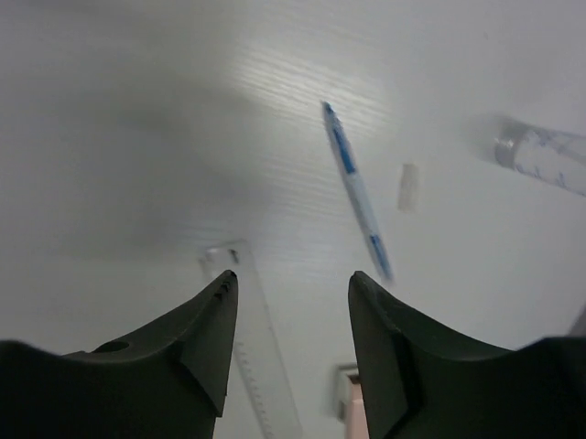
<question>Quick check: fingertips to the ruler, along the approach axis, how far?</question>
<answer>2.8 centimetres</answer>
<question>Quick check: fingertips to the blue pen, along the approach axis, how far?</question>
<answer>9.5 centimetres</answer>
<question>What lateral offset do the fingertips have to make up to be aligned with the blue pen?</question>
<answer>4.1 centimetres to the right</answer>
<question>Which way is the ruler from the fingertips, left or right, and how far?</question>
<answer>2.8 centimetres to the left</answer>
